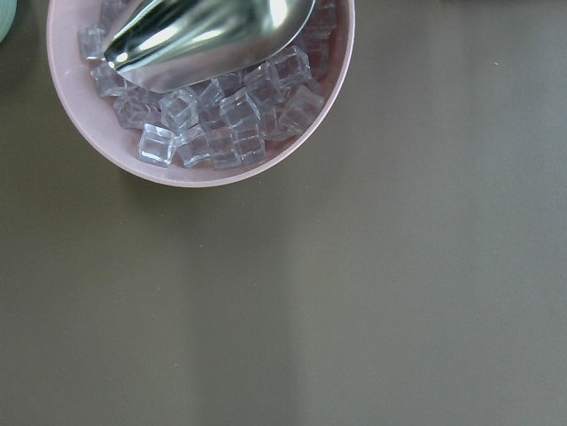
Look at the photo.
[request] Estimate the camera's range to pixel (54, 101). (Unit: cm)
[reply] about 36.6 cm
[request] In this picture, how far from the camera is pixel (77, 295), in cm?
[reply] about 37.0 cm
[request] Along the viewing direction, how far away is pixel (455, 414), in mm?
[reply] about 337 mm
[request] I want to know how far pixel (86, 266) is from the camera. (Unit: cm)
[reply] about 36.8 cm
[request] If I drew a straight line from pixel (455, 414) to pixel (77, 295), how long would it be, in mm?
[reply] about 342 mm
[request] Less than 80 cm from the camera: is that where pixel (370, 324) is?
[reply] yes
